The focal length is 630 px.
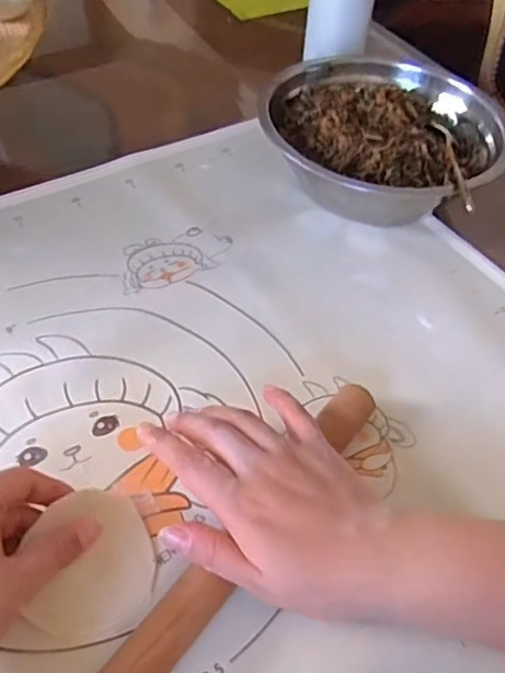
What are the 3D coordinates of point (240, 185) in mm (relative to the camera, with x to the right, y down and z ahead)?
(-10, -130, 549)

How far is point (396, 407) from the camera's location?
0.410m

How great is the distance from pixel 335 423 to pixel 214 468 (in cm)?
9.2

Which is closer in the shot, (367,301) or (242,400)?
(242,400)

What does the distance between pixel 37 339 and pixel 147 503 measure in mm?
147

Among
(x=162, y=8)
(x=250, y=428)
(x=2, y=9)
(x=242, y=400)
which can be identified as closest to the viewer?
(x=250, y=428)

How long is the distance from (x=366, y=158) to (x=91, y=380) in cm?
26.8

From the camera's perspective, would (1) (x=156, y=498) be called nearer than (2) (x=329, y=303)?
Yes

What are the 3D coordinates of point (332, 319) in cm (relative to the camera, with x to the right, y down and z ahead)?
(5.8, -1.2, 45.5)

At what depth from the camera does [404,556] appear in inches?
11.32

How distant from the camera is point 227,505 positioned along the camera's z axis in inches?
12.12

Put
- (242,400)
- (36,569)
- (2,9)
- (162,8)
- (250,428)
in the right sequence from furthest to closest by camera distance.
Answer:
(162,8), (2,9), (242,400), (250,428), (36,569)

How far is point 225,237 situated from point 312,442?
0.731 ft

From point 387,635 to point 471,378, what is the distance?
0.184 m

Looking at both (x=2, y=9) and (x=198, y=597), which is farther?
(x=2, y=9)

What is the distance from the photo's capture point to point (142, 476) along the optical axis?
0.371 m

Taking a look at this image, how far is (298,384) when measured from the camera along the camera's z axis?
1.377 ft

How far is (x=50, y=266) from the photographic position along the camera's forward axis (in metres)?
0.483

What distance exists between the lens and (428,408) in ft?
1.335

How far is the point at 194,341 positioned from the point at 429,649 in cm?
23.8

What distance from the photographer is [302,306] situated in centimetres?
46.1

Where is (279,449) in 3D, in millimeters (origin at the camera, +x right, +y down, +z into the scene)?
(14, 60, 329)

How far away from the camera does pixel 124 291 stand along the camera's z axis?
0.465 meters
